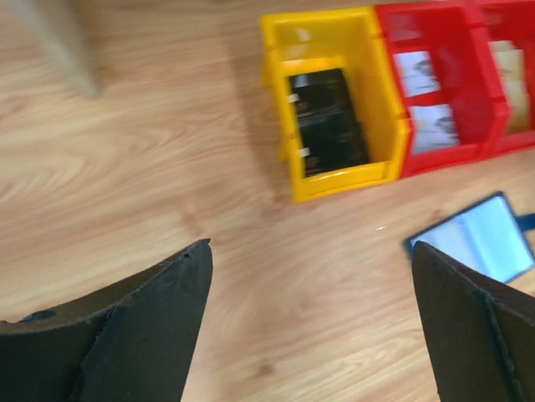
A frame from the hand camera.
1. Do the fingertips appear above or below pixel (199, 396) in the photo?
Above
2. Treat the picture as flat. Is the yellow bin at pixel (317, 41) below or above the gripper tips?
Above
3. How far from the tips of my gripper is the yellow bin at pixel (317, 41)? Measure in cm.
Around 31.2 cm
